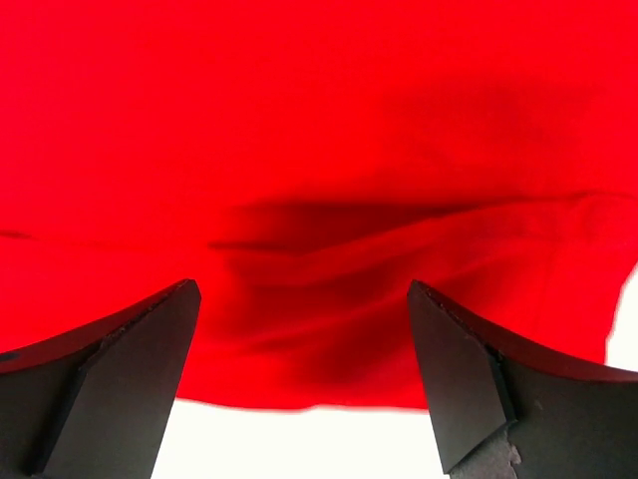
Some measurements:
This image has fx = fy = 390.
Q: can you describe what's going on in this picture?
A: a bright red piece of fabric fills most of the view, with a few soft folds and creases running across it. it's lying on a white surface that shows along the bottom and at the right edge. dark grey gripper fingers reach in from the lower left and lower right corners.
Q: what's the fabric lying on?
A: a plain white surface
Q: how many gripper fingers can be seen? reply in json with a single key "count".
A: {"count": 2}
Q: Please report the distance between the lens and the cloth seen at x=319, y=200. Give it in inches. Round it.
A: 6 inches.
